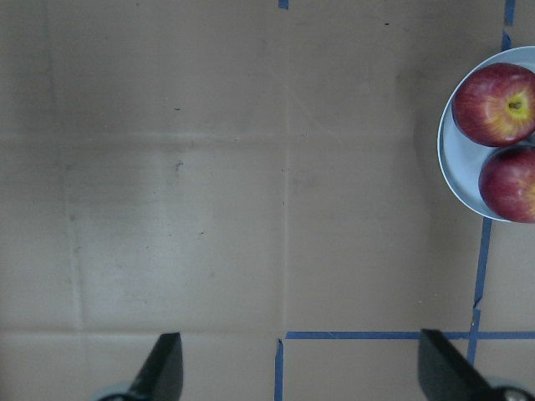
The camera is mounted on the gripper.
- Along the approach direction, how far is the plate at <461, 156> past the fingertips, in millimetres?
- 269 millimetres forward.
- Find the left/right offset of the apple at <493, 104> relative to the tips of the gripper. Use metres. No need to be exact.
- I'd say 0.19 metres right.
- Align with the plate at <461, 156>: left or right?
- That's right.
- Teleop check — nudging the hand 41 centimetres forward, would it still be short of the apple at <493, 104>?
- No
